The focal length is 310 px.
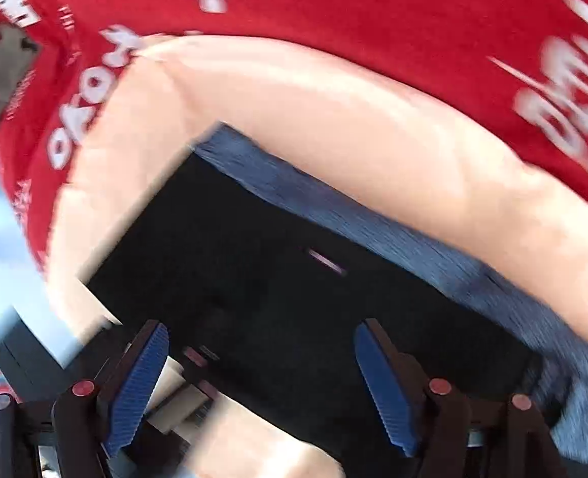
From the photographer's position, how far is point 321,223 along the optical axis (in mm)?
235

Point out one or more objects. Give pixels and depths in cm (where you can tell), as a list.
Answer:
- cream cloth (370, 141): 26.1 cm
- pants (294, 294)

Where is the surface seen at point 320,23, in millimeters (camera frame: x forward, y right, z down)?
(227, 28, -188)

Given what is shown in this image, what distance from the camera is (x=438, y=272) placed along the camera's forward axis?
211 mm

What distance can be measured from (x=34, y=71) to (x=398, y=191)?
102.8cm

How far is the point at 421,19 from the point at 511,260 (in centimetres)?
19.5

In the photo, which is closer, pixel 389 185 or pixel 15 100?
pixel 389 185

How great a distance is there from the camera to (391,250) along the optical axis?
0.22 metres

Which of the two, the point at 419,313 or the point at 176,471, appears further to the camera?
the point at 419,313

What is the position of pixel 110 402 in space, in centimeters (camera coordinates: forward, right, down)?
(6.4, -4.7, 4.4)

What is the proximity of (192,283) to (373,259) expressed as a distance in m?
0.14

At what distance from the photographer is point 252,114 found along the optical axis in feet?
0.98

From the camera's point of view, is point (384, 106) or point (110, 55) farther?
point (110, 55)

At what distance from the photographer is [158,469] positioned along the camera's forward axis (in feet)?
0.39

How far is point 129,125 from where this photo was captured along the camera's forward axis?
1.168ft

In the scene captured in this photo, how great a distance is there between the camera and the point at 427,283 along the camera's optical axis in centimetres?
21.2

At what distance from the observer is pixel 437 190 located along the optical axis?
0.24 meters

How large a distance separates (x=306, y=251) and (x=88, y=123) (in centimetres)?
42.4
